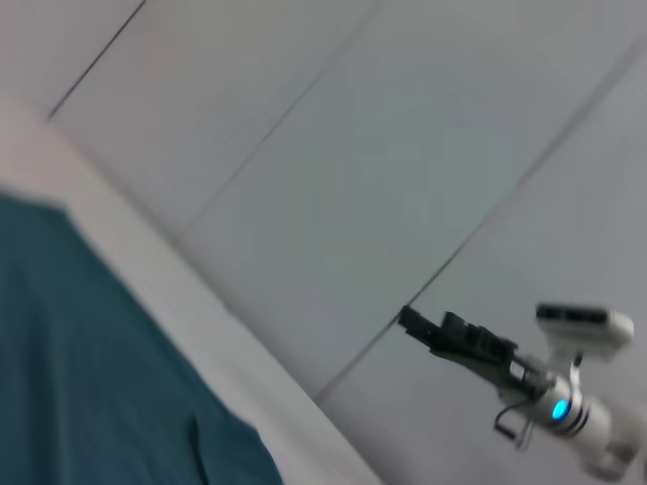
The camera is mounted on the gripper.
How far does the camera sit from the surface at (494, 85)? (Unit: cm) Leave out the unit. 96.8
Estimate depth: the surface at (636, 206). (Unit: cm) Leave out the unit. 87.4
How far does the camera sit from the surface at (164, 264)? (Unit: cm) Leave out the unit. 91.0
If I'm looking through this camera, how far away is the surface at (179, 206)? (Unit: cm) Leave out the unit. 111.3
